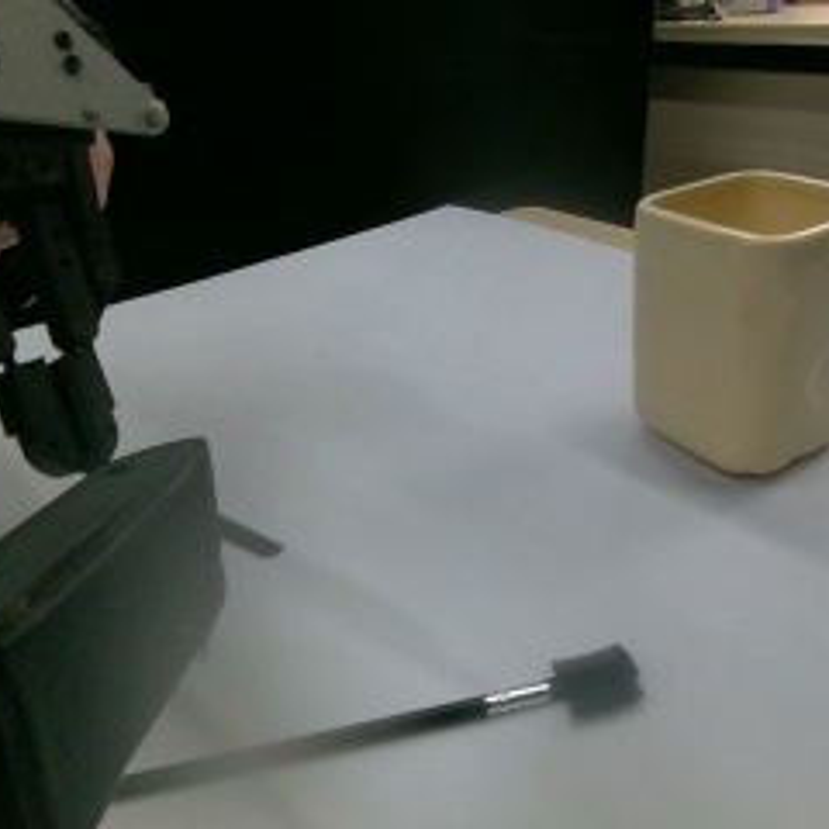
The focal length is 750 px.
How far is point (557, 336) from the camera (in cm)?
46.3
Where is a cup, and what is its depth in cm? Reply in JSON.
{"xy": [761, 243], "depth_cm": 26.6}
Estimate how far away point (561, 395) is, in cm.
40.1
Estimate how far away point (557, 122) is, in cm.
124.2
